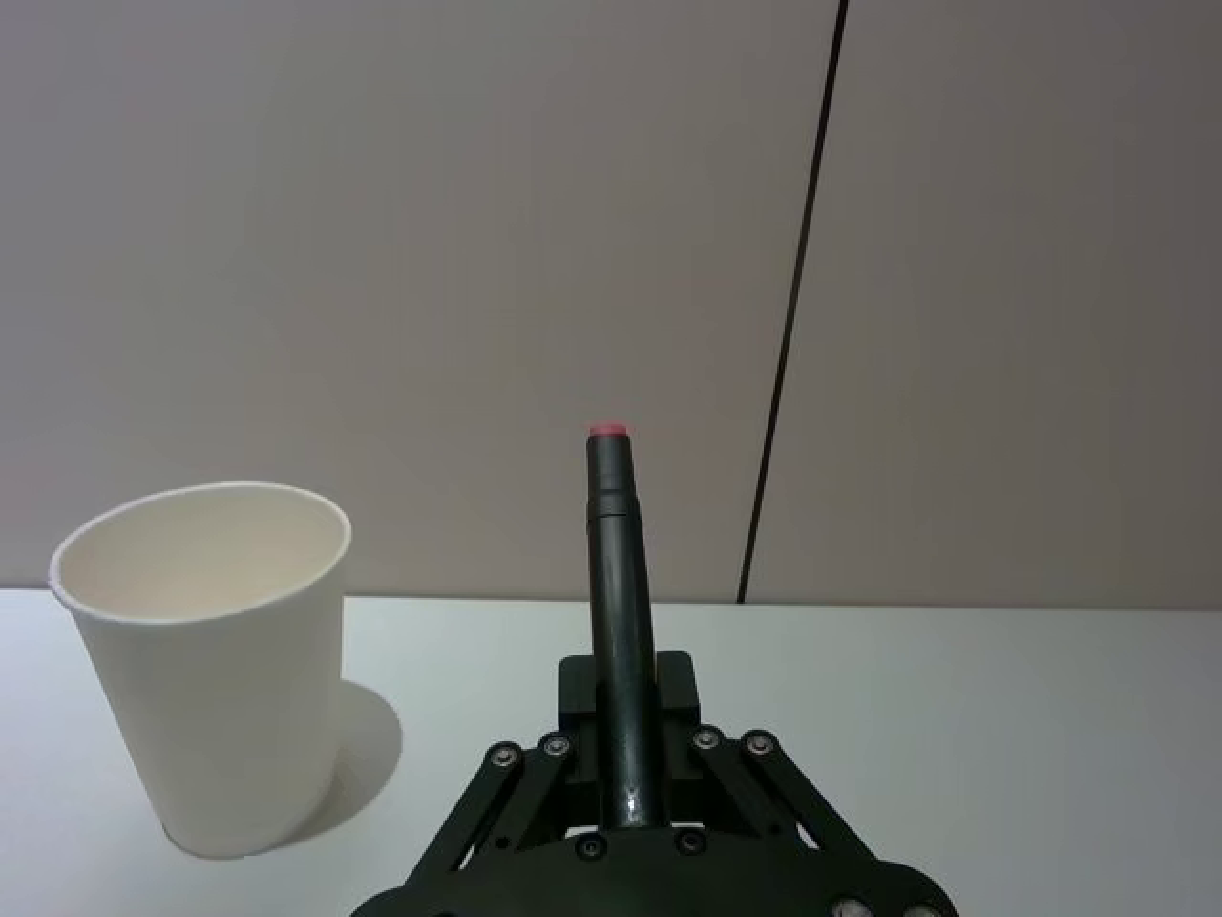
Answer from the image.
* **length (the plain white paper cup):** 134 mm
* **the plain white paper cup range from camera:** 227 mm
